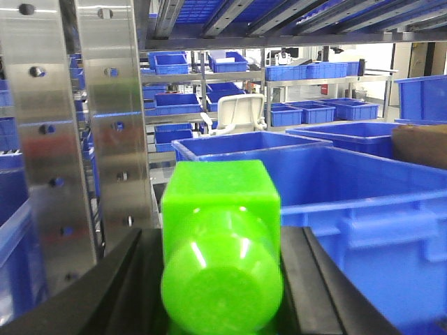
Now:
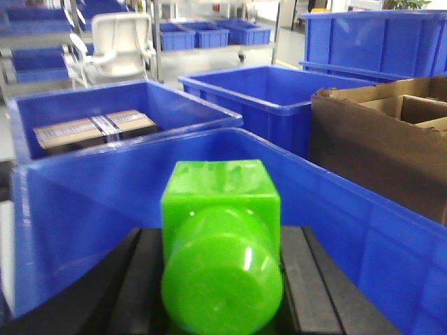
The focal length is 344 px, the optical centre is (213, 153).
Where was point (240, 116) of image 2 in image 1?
[331, 142]
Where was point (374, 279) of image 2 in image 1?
hidden
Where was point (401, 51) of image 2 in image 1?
out of view
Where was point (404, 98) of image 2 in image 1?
out of view
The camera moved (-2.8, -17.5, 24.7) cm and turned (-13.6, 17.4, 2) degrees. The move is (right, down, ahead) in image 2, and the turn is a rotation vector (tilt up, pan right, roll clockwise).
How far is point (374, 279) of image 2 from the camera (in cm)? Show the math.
In image 1: hidden, so can't triangulate
Estimated depth ≈ 36.1 cm
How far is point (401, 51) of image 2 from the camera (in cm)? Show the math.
In image 1: out of view, so can't triangulate
Estimated depth ≈ 92.1 cm
